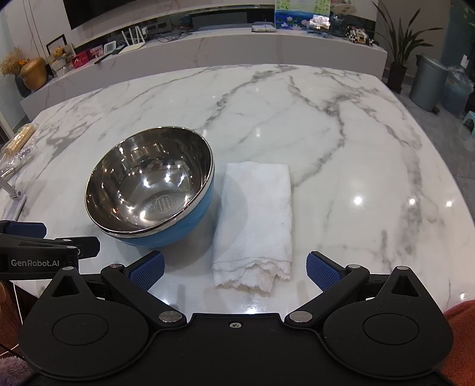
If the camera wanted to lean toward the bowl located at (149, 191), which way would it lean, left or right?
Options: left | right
left
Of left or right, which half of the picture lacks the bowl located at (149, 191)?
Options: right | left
right
